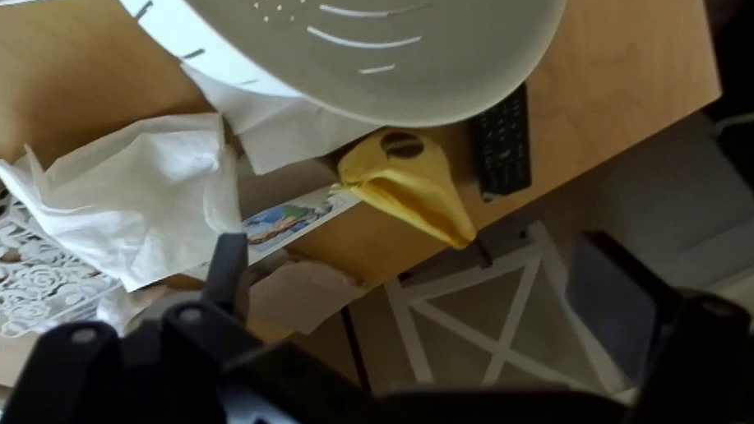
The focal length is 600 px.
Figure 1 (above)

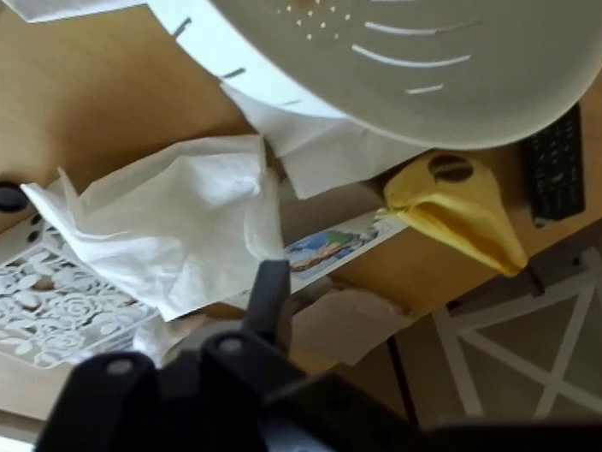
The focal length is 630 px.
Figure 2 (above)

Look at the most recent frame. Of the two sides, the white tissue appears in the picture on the left.
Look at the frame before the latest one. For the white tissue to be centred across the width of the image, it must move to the right.
